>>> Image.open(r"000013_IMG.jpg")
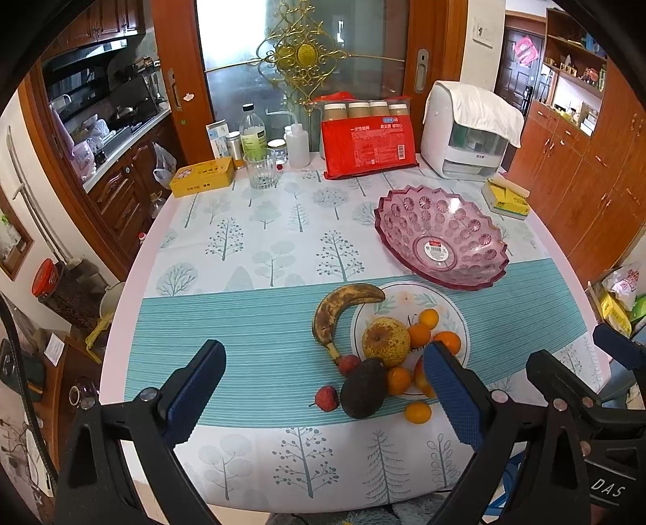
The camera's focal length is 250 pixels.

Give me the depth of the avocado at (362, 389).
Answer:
Around 267 mm.
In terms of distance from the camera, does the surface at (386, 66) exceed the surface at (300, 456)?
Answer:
Yes.
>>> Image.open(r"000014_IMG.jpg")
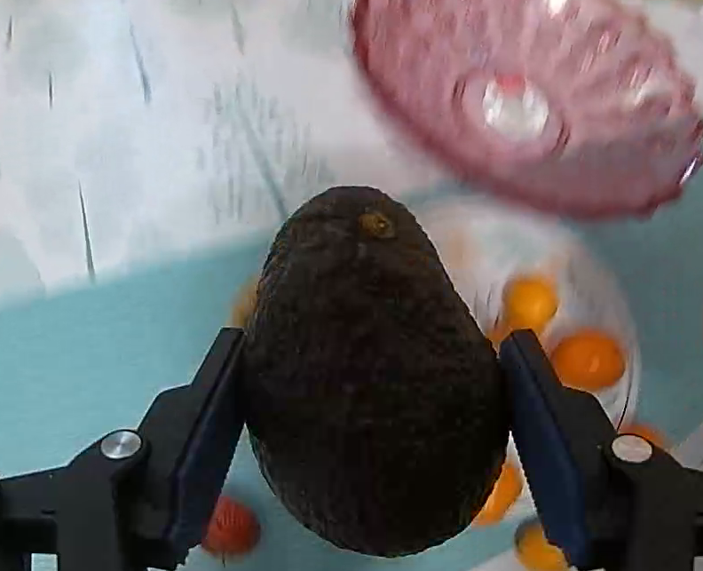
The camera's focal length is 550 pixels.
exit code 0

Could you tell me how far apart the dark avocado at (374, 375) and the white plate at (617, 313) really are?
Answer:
Around 302 mm.
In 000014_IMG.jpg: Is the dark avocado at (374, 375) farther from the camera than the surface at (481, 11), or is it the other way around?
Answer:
The surface at (481, 11).
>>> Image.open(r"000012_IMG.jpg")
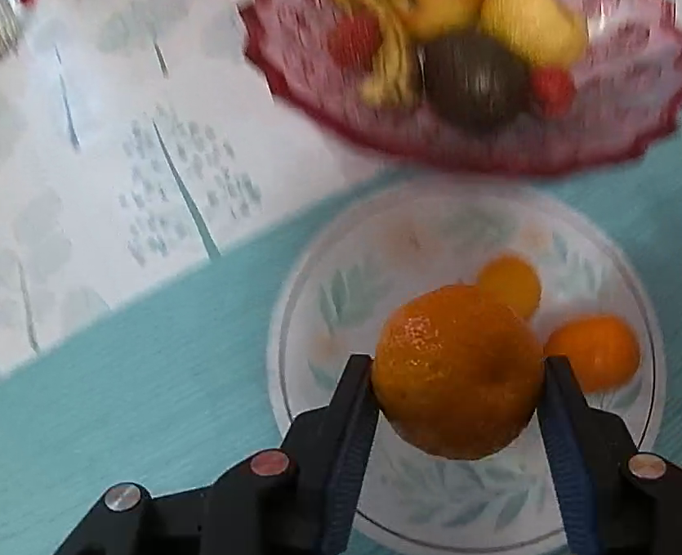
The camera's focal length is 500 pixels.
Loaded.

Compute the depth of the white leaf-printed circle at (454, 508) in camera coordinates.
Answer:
Around 210 mm.
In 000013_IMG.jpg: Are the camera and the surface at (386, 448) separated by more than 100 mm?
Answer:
Yes.
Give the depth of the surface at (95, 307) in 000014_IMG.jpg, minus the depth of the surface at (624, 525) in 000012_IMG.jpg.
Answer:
233 mm.
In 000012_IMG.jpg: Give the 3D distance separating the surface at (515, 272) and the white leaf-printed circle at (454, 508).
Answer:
Around 114 mm.
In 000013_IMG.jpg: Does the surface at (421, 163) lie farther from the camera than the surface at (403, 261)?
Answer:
Yes.
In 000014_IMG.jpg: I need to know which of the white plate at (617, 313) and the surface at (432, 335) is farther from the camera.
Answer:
The white plate at (617, 313).
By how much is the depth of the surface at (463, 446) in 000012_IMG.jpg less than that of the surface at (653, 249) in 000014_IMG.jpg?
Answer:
256 mm.
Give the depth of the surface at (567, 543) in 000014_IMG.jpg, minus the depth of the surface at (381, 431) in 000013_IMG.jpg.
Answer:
-207 mm.
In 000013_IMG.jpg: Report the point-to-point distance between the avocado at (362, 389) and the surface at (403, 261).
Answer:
Around 198 mm.
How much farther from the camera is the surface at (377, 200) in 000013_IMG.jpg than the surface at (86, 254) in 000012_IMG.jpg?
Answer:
289 mm.
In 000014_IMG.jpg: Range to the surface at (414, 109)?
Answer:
Around 329 mm.
